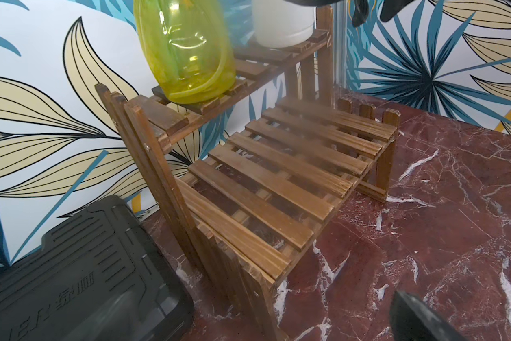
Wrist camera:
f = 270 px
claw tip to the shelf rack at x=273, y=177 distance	0.268m.
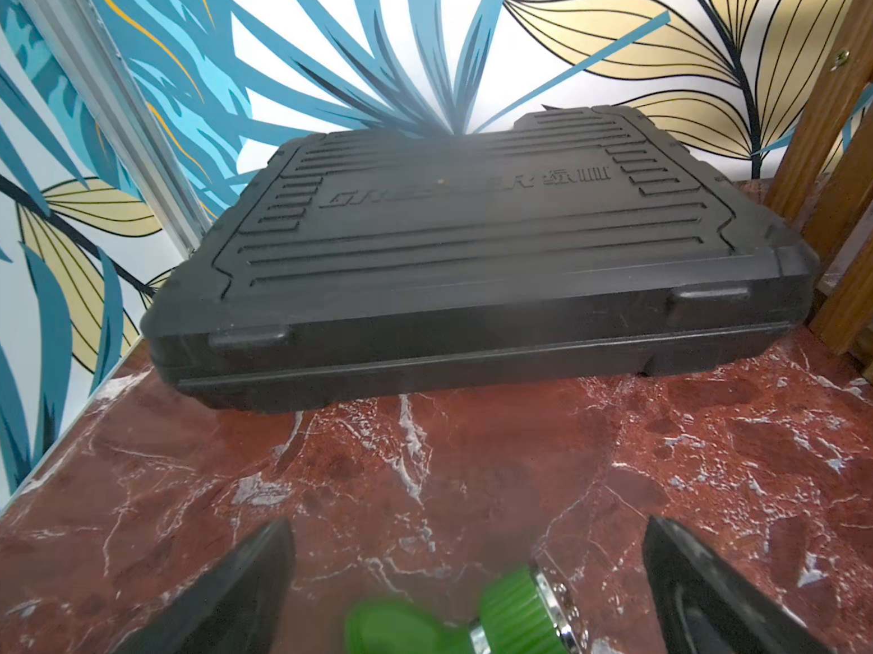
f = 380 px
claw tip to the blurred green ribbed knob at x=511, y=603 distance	0.056m.
